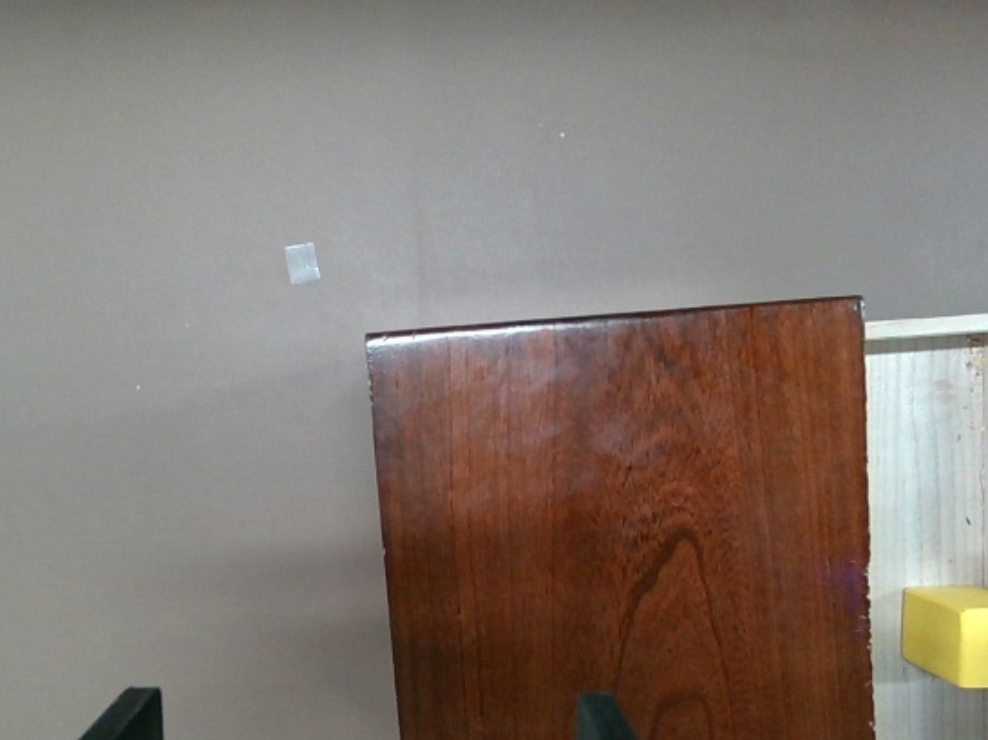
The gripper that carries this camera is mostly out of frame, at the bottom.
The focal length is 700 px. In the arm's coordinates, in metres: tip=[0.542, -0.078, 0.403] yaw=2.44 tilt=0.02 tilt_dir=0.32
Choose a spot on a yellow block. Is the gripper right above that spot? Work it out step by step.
Yellow block: at (945, 619)
Where the gripper would land: (399, 520)
Gap right in the picture ≈ 0.336 m
Gap up in the picture ≈ -0.083 m
Picture right, in the arm's axes = (cos(yaw), sin(yaw)) = (cos(2.44), sin(2.44)) = (-0.764, 0.645)
Picture up, in the arm's axes = (-sin(yaw), cos(yaw)) = (-0.645, -0.764)
Move = gap right × picture right + gap up × picture up = 0.336 × (-0.764, 0.645) + (-0.083) × (-0.645, -0.764) = (-0.203, 0.280) m
New position = tip + move = (0.542, -0.078) + (-0.203, 0.280) = (0.339, 0.202) m
Length of the move = √((-0.203)² + 0.280²) = 0.346 m
Lined up (within 0.02 m)? 0.346 ≥ 0.02, so no
